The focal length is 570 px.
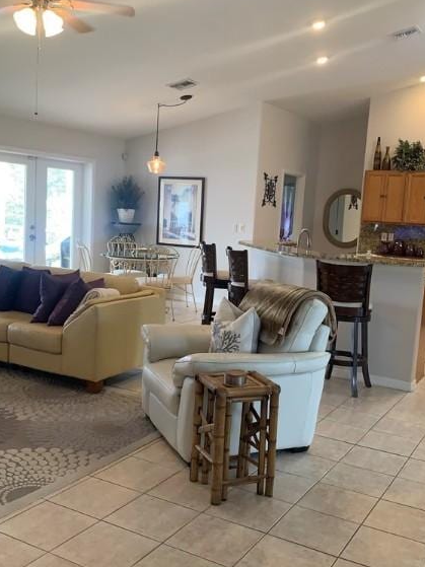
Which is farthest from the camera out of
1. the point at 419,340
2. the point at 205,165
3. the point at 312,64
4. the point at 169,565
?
the point at 205,165

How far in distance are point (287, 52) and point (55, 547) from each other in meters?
5.35

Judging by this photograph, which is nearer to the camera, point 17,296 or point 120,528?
point 120,528

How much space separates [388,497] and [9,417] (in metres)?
2.34

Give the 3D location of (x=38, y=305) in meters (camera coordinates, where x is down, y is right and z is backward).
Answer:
(0.19, -1.50, -4.87)

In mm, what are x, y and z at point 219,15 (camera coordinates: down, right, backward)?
(-2297, 60, -4862)

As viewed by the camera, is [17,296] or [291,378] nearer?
[291,378]

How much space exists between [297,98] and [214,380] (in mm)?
6156

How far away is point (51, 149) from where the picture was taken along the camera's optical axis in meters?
7.96

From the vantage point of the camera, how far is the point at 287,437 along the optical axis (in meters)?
3.23

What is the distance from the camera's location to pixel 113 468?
119 inches

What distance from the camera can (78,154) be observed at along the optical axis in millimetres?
8404

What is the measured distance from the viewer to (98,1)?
4381 millimetres

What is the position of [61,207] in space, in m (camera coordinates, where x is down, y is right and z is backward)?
(-1.14, -2.26, -8.44)

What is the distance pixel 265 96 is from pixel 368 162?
1.81 m

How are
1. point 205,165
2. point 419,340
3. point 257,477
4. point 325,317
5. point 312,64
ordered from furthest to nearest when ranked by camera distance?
point 205,165, point 312,64, point 419,340, point 325,317, point 257,477

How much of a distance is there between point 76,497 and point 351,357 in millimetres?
2593

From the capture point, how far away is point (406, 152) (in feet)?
26.0

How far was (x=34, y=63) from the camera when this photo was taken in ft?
18.5

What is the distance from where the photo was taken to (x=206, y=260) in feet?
20.2

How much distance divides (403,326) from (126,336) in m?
2.26

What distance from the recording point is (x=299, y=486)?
9.63ft
